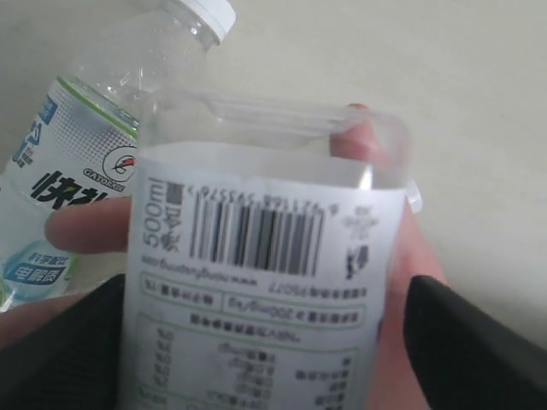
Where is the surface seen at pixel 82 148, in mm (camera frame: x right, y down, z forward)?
(-95, -20, 212)

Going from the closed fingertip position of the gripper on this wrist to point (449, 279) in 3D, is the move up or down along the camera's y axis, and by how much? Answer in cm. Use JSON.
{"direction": "down", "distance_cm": 2.8}

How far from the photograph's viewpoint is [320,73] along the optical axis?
0.921 feet

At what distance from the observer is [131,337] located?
0.298 feet

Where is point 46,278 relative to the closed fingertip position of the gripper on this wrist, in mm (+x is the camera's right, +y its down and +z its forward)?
(-121, 14, 105)

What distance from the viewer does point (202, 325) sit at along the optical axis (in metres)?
0.08

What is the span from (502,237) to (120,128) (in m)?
0.25

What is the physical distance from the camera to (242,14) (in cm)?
27.8

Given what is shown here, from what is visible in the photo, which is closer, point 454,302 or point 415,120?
point 454,302

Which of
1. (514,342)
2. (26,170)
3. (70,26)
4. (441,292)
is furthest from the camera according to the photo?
(70,26)

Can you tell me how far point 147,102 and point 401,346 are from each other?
0.562ft

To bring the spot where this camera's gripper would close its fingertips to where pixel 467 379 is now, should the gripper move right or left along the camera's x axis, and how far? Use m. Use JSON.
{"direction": "right", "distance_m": 0.039}

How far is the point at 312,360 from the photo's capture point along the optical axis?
0.270 feet

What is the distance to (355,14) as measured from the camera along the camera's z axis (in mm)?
280

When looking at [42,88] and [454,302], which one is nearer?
[454,302]

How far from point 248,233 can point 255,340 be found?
0.02 meters

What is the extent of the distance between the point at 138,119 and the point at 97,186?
4.1 centimetres

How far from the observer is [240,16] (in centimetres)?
27.8

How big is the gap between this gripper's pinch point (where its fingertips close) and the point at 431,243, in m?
0.20

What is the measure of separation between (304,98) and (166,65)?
0.09 meters

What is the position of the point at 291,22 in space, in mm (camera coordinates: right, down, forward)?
(13, -109, 279)

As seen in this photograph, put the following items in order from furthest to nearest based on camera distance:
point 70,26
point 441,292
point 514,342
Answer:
point 70,26 → point 441,292 → point 514,342

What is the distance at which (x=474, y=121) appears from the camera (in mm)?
285

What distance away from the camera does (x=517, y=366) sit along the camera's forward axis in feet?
0.24

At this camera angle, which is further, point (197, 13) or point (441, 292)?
point (197, 13)

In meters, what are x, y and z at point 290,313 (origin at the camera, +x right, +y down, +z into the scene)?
(0.004, 0.024, 0.081)
